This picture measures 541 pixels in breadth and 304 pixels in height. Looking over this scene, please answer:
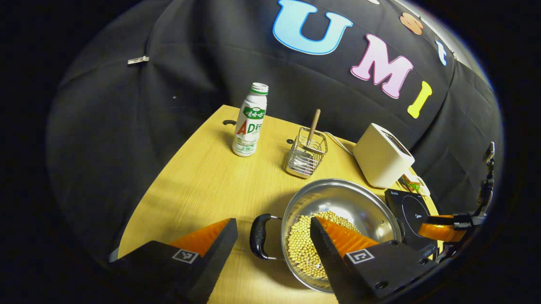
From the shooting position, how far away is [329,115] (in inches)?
27.59

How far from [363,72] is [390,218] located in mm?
696

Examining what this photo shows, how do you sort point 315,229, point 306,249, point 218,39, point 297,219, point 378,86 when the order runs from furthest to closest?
point 378,86 > point 218,39 > point 297,219 > point 306,249 > point 315,229

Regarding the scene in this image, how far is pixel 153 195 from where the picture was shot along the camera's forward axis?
21.4 centimetres

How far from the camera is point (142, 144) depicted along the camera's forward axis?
18.45 inches

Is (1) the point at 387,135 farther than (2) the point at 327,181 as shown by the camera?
Yes

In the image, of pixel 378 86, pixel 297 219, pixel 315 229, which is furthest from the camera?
pixel 378 86

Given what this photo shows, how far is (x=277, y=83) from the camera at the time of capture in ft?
1.979

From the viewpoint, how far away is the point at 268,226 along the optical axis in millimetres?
251

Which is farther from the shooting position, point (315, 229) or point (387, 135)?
point (387, 135)

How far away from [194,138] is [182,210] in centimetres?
23.3

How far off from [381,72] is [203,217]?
0.919 m

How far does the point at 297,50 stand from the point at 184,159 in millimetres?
617

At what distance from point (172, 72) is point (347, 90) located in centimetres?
79.5

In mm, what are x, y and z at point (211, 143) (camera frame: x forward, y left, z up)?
(387, 157, 25)

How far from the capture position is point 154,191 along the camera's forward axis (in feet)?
0.727

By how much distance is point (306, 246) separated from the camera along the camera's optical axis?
8.40 inches

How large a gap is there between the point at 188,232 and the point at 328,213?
0.274m

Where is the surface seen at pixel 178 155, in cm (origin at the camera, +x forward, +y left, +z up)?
(31.4, 21.6, -0.9)

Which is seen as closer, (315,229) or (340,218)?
(315,229)

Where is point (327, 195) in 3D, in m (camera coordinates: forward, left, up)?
(0.295, -0.118, -0.104)

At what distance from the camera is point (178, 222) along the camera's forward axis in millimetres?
198

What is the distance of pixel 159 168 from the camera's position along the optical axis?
58.1cm
